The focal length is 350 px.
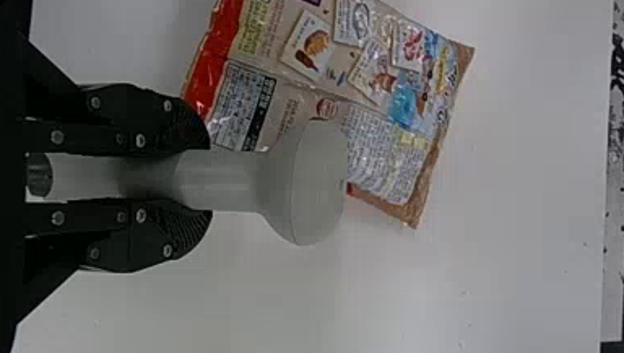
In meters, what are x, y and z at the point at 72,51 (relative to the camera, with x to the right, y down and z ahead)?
(-0.167, -0.088, 0.248)

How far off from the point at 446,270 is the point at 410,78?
0.194 meters

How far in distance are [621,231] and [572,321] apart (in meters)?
1.609

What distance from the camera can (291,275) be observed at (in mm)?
297

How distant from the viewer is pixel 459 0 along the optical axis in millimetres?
358

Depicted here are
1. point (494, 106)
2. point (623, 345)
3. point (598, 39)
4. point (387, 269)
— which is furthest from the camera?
point (623, 345)

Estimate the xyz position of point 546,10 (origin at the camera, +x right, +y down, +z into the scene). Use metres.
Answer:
(0.271, -0.192, 0.397)

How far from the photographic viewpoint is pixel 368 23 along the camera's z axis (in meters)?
0.259

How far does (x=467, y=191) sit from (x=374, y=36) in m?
0.190

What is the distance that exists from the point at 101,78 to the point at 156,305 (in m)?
0.169

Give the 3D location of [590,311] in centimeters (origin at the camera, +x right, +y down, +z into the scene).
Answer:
(33.8, 16.4, 41.6)

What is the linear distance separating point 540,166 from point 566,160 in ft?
0.142

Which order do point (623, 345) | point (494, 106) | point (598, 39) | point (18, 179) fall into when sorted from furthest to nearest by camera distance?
point (623, 345)
point (598, 39)
point (494, 106)
point (18, 179)

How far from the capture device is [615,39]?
5.144 feet

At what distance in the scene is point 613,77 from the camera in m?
1.564

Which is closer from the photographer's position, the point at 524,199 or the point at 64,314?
the point at 64,314

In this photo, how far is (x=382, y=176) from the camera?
10.92 inches

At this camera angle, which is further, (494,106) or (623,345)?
(623,345)

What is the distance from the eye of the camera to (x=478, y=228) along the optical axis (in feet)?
1.188

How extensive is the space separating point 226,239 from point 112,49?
0.534 ft

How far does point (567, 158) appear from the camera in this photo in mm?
405

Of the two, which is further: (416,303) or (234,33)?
(416,303)

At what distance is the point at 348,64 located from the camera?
0.834 feet
